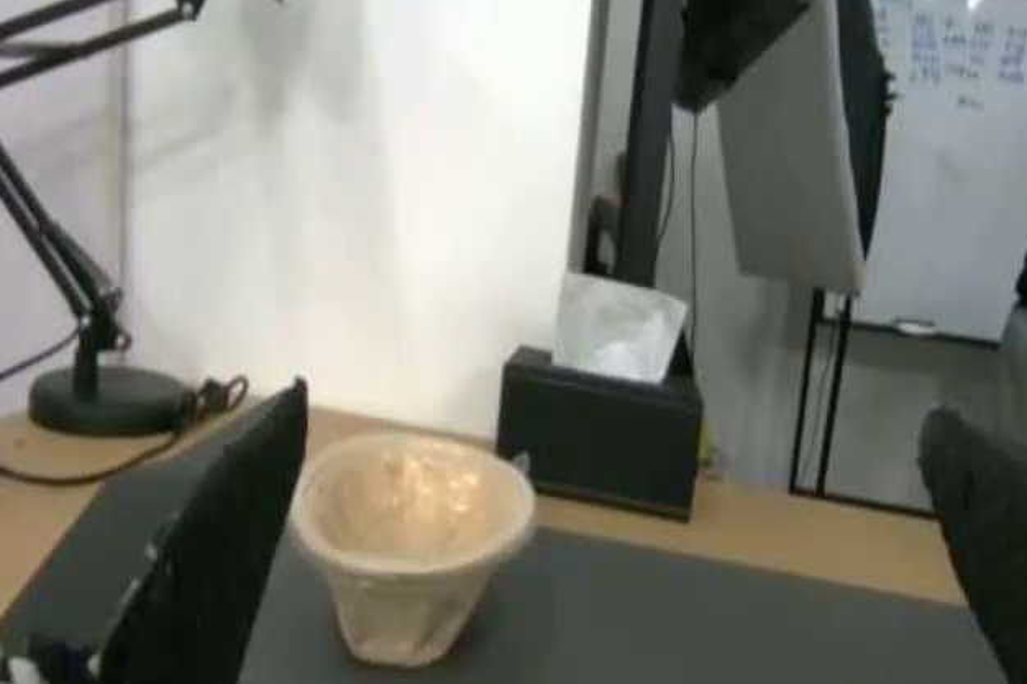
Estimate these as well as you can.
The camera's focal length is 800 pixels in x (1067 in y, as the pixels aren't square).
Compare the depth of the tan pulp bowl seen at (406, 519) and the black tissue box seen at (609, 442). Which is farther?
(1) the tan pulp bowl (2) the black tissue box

2

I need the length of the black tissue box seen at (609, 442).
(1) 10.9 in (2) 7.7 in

2

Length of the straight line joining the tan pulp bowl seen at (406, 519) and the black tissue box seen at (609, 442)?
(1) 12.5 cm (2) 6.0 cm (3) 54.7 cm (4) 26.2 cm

4

